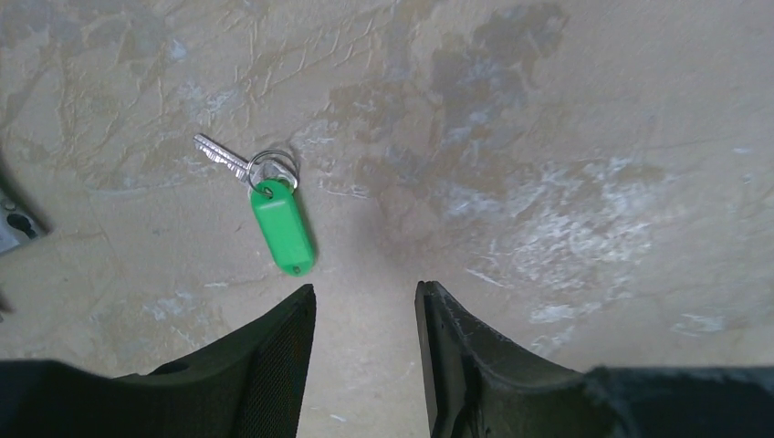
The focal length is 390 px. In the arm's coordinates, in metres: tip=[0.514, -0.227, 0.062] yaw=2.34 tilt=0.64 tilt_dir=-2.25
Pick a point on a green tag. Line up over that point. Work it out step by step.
Green tag: at (284, 227)
Where the gripper would land: (384, 253)
Offset right in the image ≈ -0.047 m
Offset up in the image ≈ 0.013 m
Image right, in the arm's axes = (cos(yaw), sin(yaw)) = (cos(2.34), sin(2.34)) = (-0.696, 0.718)
Image up, in the arm's axes = (-sin(yaw), cos(yaw)) = (-0.718, -0.696)
Move = offset right * image right + offset up * image up = -0.047 * (-0.696, 0.718) + 0.013 * (-0.718, -0.696) = (0.023, -0.043) m
Target = tip + move = (0.514, -0.227) + (0.023, -0.043) = (0.537, -0.270) m
Distance to move = sqrt(0.023^2 + (-0.043)^2) = 0.049 m
Lined up already (within 0.02 m)? 0.049 >= 0.02, so no
